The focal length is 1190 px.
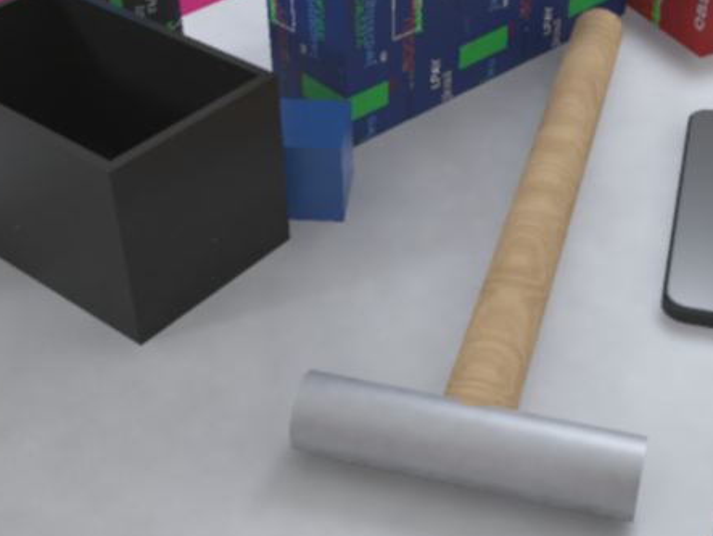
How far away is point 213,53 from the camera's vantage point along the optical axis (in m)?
0.451

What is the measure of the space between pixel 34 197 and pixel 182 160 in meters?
0.060

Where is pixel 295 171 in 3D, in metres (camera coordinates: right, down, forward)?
(-0.025, -0.039, 0.481)

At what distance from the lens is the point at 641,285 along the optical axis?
0.458 metres

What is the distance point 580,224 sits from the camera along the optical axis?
1.606 feet

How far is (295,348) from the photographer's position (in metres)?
0.437

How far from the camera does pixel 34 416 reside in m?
0.415

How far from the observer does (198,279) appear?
45.1 centimetres

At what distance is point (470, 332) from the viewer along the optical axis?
0.409 meters

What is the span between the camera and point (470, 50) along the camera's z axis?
55.8cm

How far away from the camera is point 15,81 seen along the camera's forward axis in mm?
506

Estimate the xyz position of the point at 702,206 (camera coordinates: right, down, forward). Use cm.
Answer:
(14.2, -2.5, 48.3)

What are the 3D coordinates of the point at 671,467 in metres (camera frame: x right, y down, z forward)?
(0.103, 0.065, 0.388)
